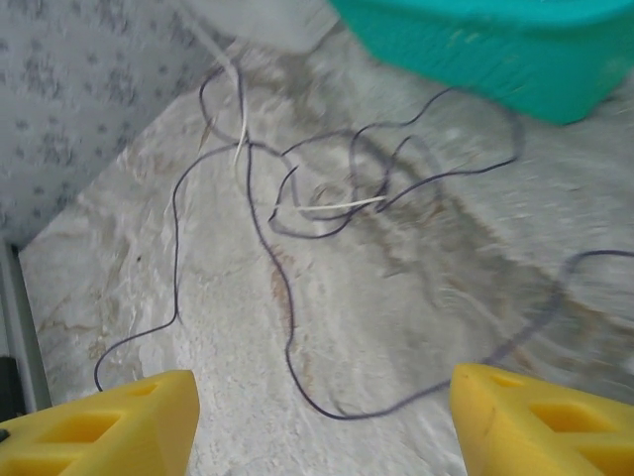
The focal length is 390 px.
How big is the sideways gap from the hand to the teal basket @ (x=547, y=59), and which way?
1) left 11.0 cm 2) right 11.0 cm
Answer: 2)
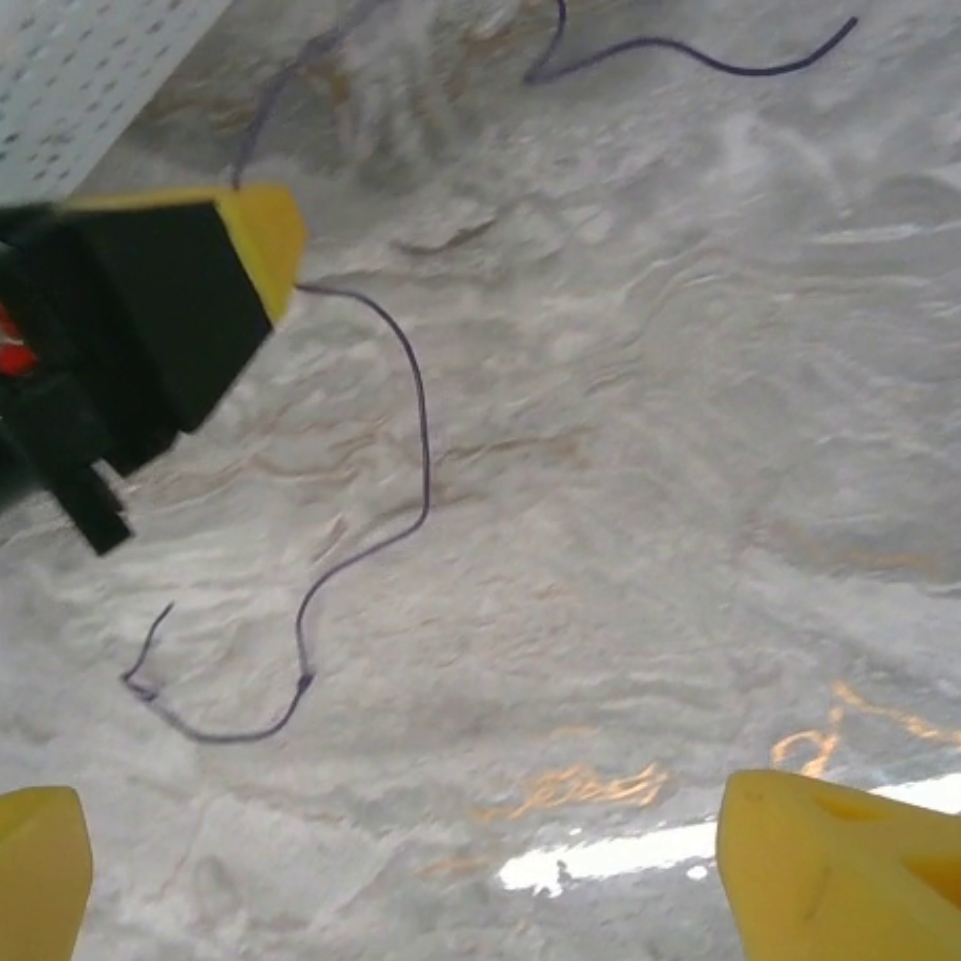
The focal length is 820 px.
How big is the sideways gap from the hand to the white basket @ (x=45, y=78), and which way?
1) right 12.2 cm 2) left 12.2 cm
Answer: 2)
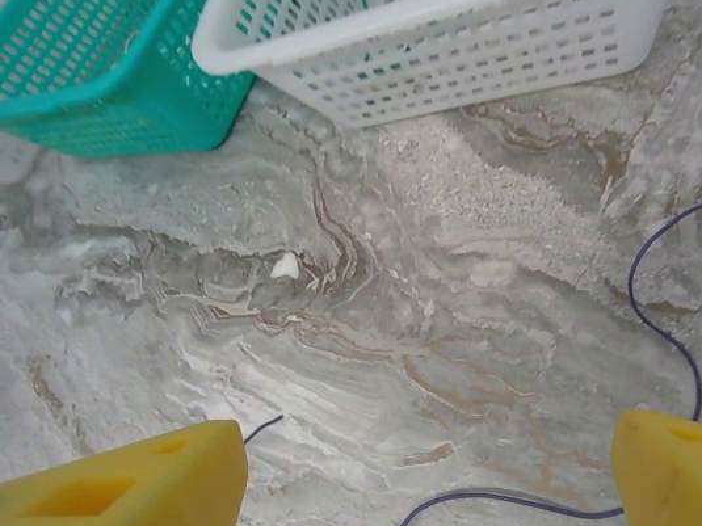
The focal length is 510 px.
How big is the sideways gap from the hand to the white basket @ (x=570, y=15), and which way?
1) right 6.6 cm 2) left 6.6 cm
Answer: 1)
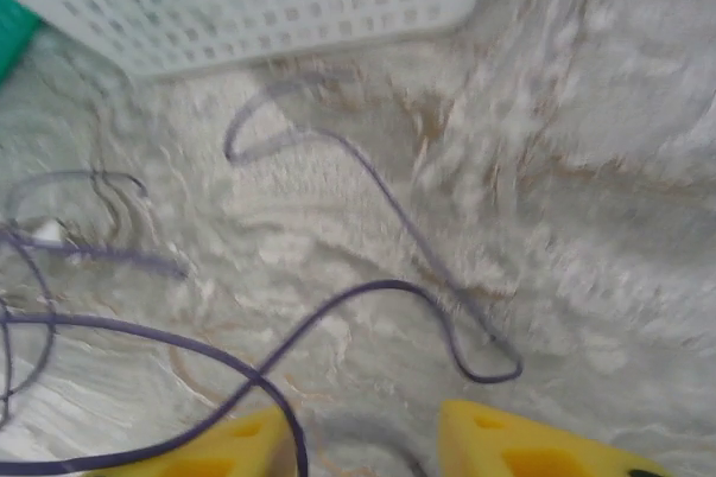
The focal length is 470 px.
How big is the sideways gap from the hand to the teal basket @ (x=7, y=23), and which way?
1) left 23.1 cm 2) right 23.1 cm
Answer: 1)
